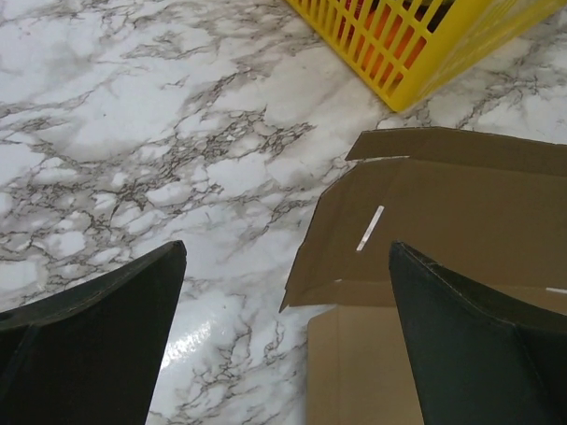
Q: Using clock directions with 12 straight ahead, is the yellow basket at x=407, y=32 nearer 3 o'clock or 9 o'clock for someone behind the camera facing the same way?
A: 3 o'clock
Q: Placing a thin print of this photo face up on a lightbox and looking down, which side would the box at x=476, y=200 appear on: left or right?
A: right
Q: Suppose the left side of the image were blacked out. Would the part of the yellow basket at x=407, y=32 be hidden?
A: no
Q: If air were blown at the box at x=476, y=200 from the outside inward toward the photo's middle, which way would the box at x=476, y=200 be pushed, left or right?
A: left
